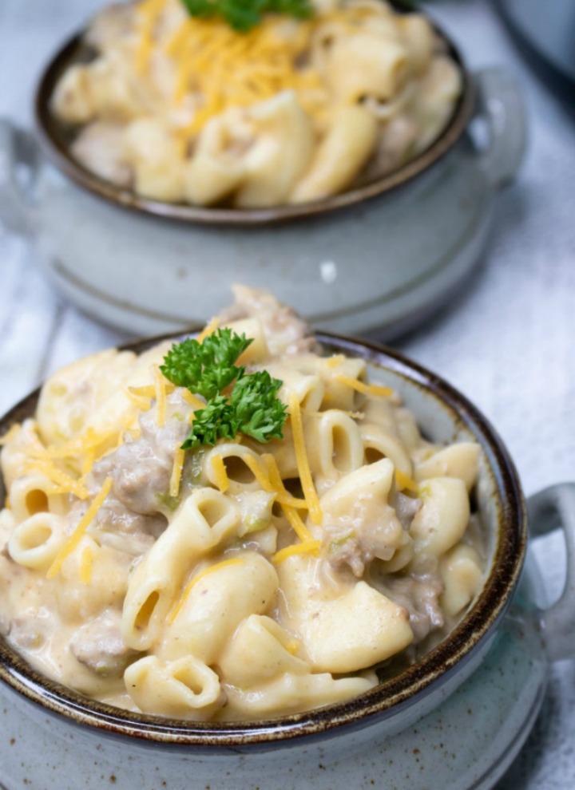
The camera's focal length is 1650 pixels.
(1) Set the gripper width for the parsley sprig at (x=219, y=377): how wide is it? No need to be exact.
Solution: 3 centimetres.
(2) The shredded cheddar cheese at (x=303, y=461) from the bowl handle at (x=501, y=124), distance? No need to be exact.
Solution: 19 centimetres.
(3) From end to end, how long is the bowl rim at (x=228, y=214)? No need to be exact.
Solution: 11 centimetres.
(4) What's the end-to-end length of the shredded cheddar cheese at (x=303, y=461)? No need to be exact.
Solution: 3 centimetres.
(5) 3.1 centimetres of clearance, enough for the bowl handle at (x=501, y=124)?
Solution: Yes.
(6) how far away is the bowl rim at (x=228, y=214) from the camera in this shot
No need to be exact.
Solution: 44 centimetres.
